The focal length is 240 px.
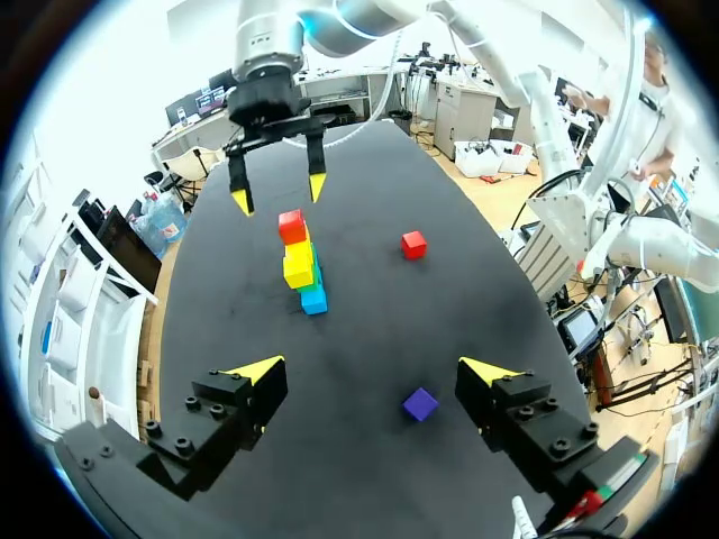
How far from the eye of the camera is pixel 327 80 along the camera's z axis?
82.55 inches

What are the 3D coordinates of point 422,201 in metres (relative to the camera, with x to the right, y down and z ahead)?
(0.109, -0.152, 0.467)

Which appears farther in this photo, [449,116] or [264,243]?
[449,116]

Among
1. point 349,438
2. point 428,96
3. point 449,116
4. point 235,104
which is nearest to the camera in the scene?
point 235,104

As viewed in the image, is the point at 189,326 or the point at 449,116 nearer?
the point at 189,326

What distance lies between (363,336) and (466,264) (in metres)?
0.207

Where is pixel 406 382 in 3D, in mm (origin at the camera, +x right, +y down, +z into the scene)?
(45, 137, 277)

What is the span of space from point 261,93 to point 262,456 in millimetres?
424

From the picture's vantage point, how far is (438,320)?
0.323 m

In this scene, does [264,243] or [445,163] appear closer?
[264,243]

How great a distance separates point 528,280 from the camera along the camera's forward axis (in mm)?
350

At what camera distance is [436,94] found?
1848mm

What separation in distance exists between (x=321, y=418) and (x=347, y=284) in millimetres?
200

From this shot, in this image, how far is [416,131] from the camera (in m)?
2.357

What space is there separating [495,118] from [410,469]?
2.506m

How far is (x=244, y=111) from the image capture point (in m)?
0.174

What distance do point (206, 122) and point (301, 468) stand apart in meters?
2.693

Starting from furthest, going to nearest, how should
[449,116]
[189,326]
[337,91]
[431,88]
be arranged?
[337,91] → [431,88] → [449,116] → [189,326]

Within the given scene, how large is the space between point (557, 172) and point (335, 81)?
111.14 inches

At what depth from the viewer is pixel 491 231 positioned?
1.362ft

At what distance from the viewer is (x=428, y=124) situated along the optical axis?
2355mm

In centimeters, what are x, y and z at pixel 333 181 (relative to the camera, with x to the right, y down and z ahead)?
(-8.8, -22.0, 52.2)

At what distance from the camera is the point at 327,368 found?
11.47 inches
